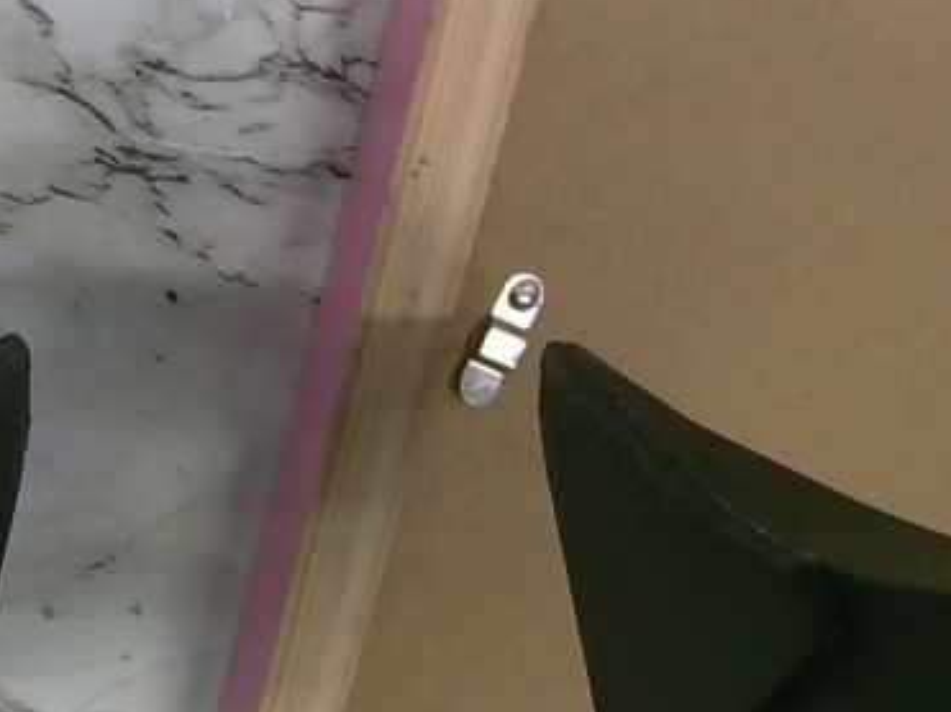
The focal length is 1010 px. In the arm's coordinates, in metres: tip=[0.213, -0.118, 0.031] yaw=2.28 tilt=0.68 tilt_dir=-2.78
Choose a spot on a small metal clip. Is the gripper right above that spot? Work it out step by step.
Small metal clip: at (501, 352)
Going straight down, the gripper lands at: (255, 322)
Gap right in the picture ≈ 0.039 m
Gap up in the picture ≈ -0.005 m
Picture right, in the arm's axes = (cos(yaw), sin(yaw)) = (cos(2.28), sin(2.28)) = (-0.651, 0.759)
Picture up, in the arm's axes = (-sin(yaw), cos(yaw)) = (-0.759, -0.651)
Move = gap right × picture right + gap up × picture up = 0.039 × (-0.651, 0.759) + (-0.005) × (-0.759, -0.651) = (-0.022, 0.033) m
Goal = tip + move = (0.213, -0.118) + (-0.022, 0.033) = (0.191, -0.085) m
Distance to move = √((-0.022)² + 0.033²) = 0.040 m
Lined up (within 0.02 m)? 0.040 ≥ 0.02, so no
